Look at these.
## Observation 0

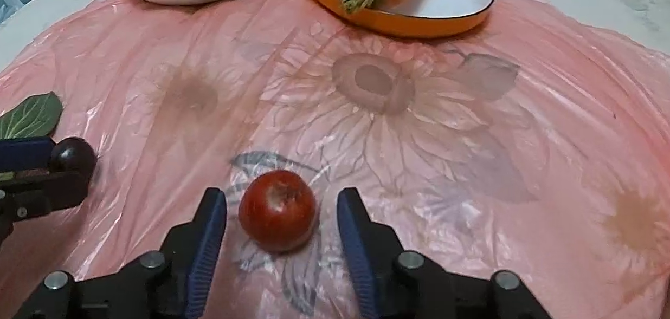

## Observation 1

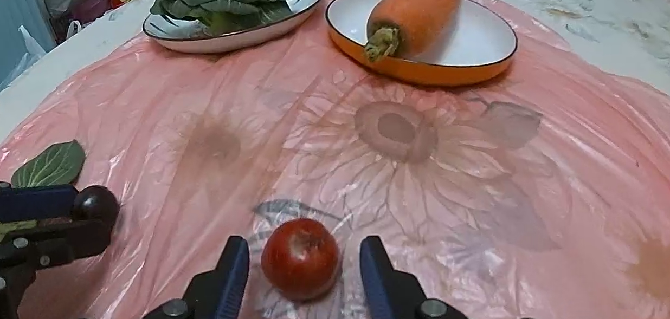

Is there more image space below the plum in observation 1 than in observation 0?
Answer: No.
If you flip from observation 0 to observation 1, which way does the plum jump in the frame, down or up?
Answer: Down.
